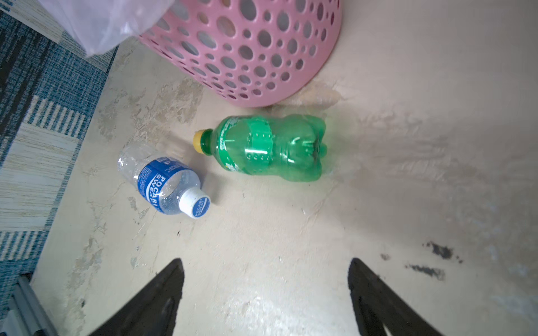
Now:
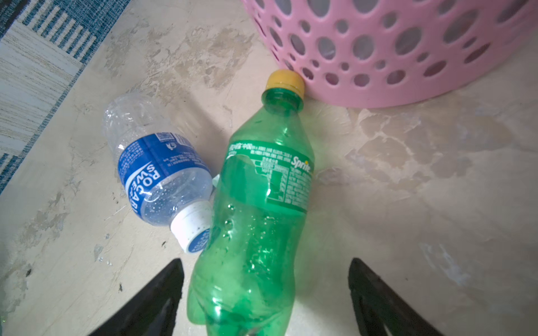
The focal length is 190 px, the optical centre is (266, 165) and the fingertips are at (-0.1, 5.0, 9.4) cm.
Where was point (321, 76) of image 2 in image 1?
[251, 93]
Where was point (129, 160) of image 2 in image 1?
[144, 178]
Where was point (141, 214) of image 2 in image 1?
[160, 206]
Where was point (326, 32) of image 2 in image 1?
[240, 72]
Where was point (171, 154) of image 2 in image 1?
[168, 166]
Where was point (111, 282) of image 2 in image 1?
[149, 275]
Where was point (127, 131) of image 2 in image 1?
[137, 164]
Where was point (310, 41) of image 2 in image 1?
[235, 79]
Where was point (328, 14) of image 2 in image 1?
[236, 66]
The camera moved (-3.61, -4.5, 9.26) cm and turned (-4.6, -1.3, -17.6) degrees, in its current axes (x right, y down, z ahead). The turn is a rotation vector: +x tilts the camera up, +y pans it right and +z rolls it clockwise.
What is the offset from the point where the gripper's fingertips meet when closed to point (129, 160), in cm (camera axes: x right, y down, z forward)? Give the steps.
In image 1: (144, 178)
Lens distortion: small
With the camera's turn undone = (144, 178) rotated by (4.6, 1.3, 17.6) degrees = (153, 126)
Parallax in y = 126 - 160 = -34 px
Pixels from centre = 126 - 165 = -39 px
Depth = (focal length · move down - pixels from centre · move ahead) / parallax = (190 · (-4.5) - (-39) · 9.26) / (-34) = (-855 - (-361.14)) / (-34) = -493.86 / (-34) = 14.5 cm
Right of the camera = (x - centre x) · depth / focal length = (129 - 266) · 14.5 / 190 = -10.5 cm
Down from the camera = (y - centre y) · depth / focal length = (160 - 165) · 14.5 / 190 = -0.4 cm
Offset = (right, down, depth) - fingertips = (-10.5, -0.4, 14.5) - (-0.1, 5.0, 9.4) = (-10.4, -5.4, 5.1) cm
Between the fingers? no
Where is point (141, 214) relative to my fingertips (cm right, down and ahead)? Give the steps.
In image 1: (160, 206)
Lens distortion: small
With the camera's turn undone = (160, 206) rotated by (4.6, 1.3, 17.6) degrees = (161, 158)
Parallax in y = 158 - 214 = -56 px
Pixels from centre = 158 - 165 = -7 px
Depth = (focal length · move down - pixels from centre · move ahead) / parallax = (190 · (-4.5) - (-7) · 9.26) / (-56) = (-855 - (-64.82)) / (-56) = -790.18 / (-56) = 14.1 cm
Right of the camera ≈ -9.3 cm
Down from the camera ≈ 3.4 cm
Offset = (right, down, depth) - fingertips = (-9.3, 3.4, 14.1) - (-0.1, 5.0, 9.4) = (-9.2, -1.6, 4.7) cm
Between the fingers? no
